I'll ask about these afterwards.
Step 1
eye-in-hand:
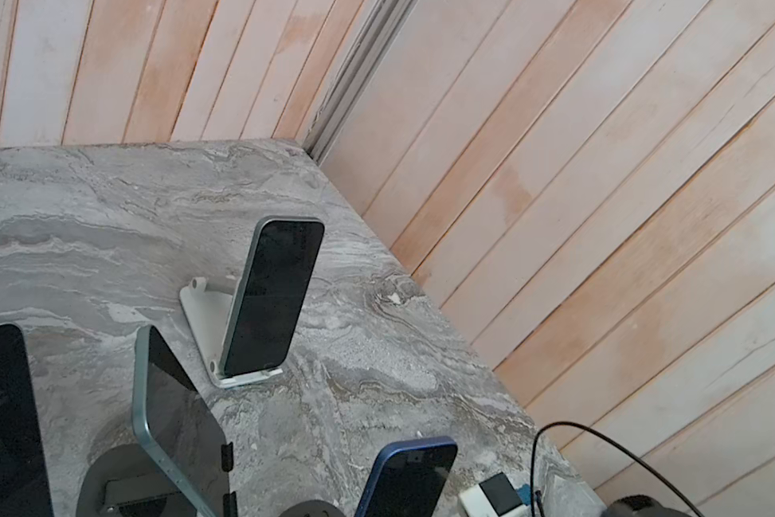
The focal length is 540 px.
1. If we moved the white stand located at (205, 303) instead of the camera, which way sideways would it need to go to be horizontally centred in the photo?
right
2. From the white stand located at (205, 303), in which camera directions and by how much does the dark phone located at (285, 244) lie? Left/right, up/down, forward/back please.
right 9.0 centimetres, up 5.7 centimetres, back 7.5 centimetres
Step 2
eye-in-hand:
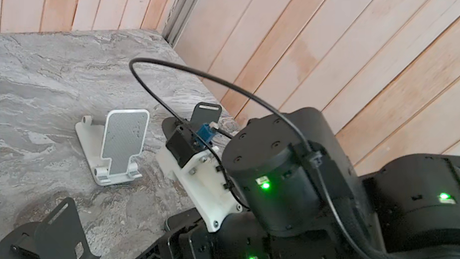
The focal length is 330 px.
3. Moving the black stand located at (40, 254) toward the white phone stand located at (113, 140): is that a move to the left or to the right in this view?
right
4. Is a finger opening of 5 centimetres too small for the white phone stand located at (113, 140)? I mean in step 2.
yes
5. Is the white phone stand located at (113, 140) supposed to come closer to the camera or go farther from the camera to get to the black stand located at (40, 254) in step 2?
closer
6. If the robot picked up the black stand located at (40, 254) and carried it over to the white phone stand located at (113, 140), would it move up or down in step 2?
up
